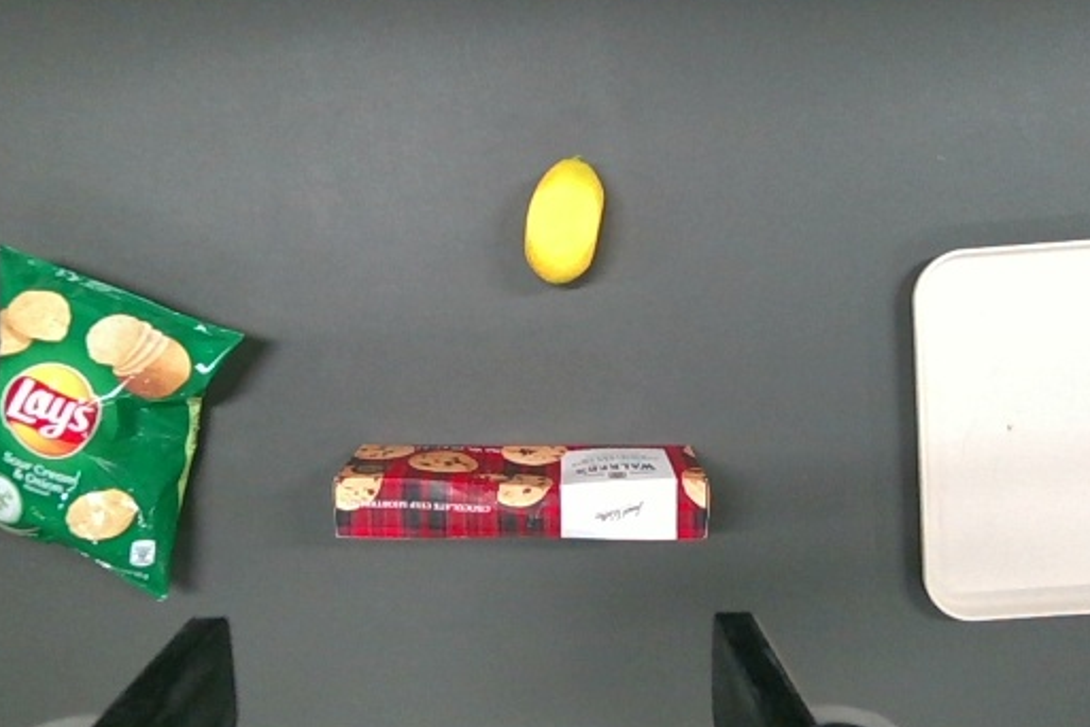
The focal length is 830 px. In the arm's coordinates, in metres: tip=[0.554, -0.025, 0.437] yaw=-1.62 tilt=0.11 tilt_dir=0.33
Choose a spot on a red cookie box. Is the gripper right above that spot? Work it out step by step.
Red cookie box: at (521, 494)
Going straight down, the gripper lands at: (532, 390)
Error right in the image ≈ -0.004 m
Error up in the image ≈ -0.055 m
Image right, in the arm's axes = (cos(yaw), sin(yaw)) = (cos(-1.62), sin(-1.62)) = (-0.049, -0.999)
Image up, in the arm's axes = (-sin(yaw), cos(yaw)) = (0.999, -0.049)
Move = error right × image right + error up × image up = -0.004 × (-0.049, -0.999) + (-0.055) × (0.999, -0.049) = (-0.055, 0.007) m
Target = tip + move = (0.554, -0.025) + (-0.055, 0.007) = (0.499, -0.018) m
Distance to move = √((-0.055)² + 0.007²) = 0.055 m
Lined up (within 0.02 m)? 0.055 ≥ 0.02, so no
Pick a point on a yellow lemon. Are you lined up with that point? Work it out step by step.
Yellow lemon: at (564, 222)
Going straight down, the gripper lands at: (532, 390)
Error right in the image ≈ 0.023 m
Error up in the image ≈ 0.114 m
Image right, in the arm's axes = (cos(yaw), sin(yaw)) = (cos(-1.62), sin(-1.62)) = (-0.049, -0.999)
Image up, in the arm's axes = (-sin(yaw), cos(yaw)) = (0.999, -0.049)
Move = error right × image right + error up × image up = 0.023 × (-0.049, -0.999) + 0.114 × (0.999, -0.049) = (0.113, -0.029) m
Target = tip + move = (0.554, -0.025) + (0.113, -0.029) = (0.667, -0.054) m
Distance to move = √(0.113² + (-0.029)²) = 0.117 m
Lined up (within 0.02 m)? 0.117 ≥ 0.02, so no
